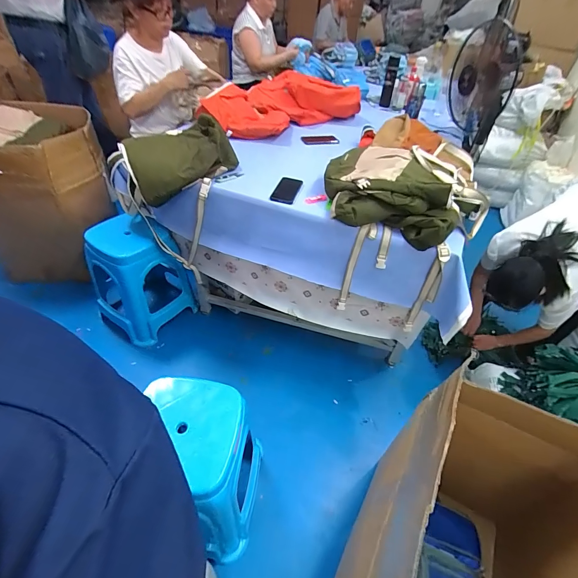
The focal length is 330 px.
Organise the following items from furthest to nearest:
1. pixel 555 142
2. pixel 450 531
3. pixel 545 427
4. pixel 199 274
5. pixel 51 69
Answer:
pixel 555 142
pixel 51 69
pixel 199 274
pixel 450 531
pixel 545 427

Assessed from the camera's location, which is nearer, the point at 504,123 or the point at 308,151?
the point at 308,151

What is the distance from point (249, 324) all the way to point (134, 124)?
1.005 m

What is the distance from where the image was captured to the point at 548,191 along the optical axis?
2.009 meters

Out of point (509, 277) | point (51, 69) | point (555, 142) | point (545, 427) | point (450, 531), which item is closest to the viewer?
point (545, 427)

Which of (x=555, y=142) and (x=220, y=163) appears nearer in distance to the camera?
(x=220, y=163)

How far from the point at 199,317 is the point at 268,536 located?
885mm

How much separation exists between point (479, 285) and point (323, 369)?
72.8 centimetres

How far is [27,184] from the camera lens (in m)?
1.236

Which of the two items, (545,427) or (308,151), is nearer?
(545,427)

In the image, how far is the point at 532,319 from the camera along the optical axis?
147.0 centimetres

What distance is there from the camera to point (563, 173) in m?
2.051

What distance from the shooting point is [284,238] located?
1.077 metres

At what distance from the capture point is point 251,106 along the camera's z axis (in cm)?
133.2

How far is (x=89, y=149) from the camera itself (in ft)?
4.507

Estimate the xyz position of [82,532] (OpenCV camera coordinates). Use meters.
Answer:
(-0.078, 0.092, 0.124)

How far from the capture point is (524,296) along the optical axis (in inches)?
41.95

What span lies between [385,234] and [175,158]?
0.731 metres

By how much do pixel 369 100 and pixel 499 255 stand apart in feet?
3.746

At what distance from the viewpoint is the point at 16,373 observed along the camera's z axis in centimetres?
12.9

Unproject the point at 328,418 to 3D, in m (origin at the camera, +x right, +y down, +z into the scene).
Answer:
(0.155, 0.507, 1.287)

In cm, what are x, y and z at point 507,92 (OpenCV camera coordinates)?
(96.6, -86.9, 145.1)

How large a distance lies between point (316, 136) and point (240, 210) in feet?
2.013
